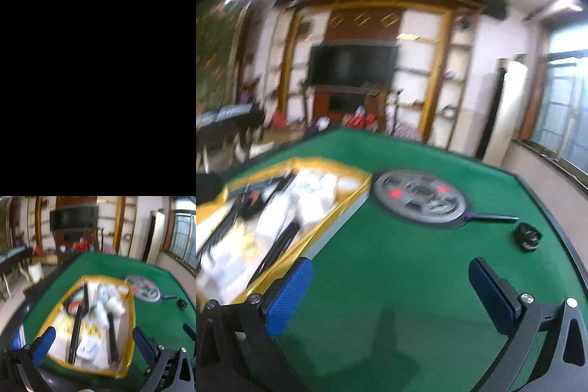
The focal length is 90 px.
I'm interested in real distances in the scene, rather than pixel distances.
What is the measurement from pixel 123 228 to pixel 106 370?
2.439 meters

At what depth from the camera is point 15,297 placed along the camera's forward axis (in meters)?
1.189

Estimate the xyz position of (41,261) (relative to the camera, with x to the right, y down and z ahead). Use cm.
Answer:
(-149.7, -89.7, 205.5)

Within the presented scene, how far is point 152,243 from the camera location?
1.500 meters

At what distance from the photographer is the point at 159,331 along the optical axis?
0.736ft

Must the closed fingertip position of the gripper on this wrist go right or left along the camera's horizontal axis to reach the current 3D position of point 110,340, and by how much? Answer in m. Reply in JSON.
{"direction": "right", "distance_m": 0.035}

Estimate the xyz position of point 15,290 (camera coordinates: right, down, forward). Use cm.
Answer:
(-166.3, -10.1, 132.3)

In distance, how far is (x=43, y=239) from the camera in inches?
80.55

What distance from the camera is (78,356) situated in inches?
6.18

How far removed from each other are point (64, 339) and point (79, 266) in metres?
0.396

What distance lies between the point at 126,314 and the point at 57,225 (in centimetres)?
258.2

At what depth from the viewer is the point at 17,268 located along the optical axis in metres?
1.293

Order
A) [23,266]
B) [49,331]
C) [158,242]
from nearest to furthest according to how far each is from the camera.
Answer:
[49,331] → [158,242] → [23,266]

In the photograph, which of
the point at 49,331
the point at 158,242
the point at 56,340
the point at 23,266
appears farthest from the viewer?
the point at 23,266

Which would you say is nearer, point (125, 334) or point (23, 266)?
point (125, 334)

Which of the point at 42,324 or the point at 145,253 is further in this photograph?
the point at 145,253

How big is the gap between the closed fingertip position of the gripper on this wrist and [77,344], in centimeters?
7.0

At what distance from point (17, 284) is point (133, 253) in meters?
2.904

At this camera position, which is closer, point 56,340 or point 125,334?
point 56,340

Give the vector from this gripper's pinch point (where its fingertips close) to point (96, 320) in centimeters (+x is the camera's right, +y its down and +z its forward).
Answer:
(0.4, 2.0, 8.2)

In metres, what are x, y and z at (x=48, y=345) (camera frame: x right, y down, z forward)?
(-0.051, 0.054, 0.075)

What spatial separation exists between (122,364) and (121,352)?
0.036 m

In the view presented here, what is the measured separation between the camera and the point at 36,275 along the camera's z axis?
4.744 feet

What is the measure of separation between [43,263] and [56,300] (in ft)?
7.902

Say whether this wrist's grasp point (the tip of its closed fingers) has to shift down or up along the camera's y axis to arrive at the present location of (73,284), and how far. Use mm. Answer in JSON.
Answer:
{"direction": "up", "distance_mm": 82}

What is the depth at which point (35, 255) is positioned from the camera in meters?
1.952

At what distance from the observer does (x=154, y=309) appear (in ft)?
0.968
